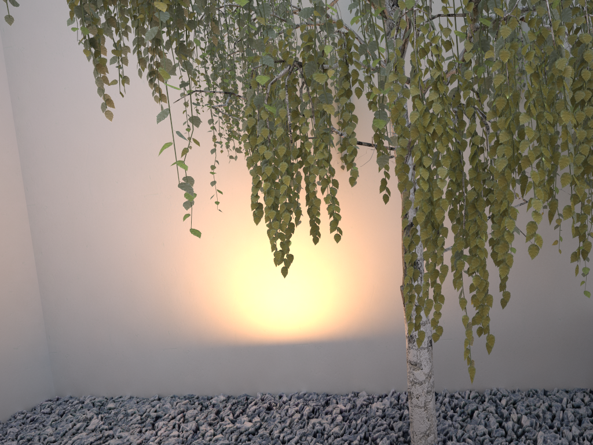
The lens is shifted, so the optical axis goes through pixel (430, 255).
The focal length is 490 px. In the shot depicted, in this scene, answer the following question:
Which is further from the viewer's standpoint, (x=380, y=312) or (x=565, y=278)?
(x=380, y=312)

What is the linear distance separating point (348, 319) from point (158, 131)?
57.5 inches

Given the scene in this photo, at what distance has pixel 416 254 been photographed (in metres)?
1.09

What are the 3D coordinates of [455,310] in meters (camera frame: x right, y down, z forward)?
(0.12, 0.28, 2.50)

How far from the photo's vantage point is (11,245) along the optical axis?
8.93 ft

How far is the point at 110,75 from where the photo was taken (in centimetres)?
264

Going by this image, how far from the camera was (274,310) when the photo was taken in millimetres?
2657

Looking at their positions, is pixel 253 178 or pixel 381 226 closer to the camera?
pixel 253 178

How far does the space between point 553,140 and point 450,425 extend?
5.39 feet

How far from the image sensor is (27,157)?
278 centimetres

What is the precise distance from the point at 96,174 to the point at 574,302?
270cm

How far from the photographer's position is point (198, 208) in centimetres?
265

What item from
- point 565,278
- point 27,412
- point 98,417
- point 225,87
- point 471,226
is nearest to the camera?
point 471,226

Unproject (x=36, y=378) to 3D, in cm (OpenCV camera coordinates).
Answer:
(-230, 71, 283)

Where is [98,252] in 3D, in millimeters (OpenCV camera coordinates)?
(-1913, -14, 2781)

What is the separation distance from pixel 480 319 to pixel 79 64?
2.92 m

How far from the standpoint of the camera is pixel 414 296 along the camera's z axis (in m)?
1.09

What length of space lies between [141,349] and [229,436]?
0.98 m

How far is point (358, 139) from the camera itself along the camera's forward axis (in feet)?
8.12

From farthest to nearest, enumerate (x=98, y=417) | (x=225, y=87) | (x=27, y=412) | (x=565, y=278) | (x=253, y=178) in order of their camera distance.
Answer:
(x=27, y=412) > (x=98, y=417) > (x=565, y=278) > (x=225, y=87) > (x=253, y=178)

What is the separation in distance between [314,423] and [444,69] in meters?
1.79

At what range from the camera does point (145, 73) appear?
2.61 metres

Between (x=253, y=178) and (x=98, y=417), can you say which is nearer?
(x=253, y=178)
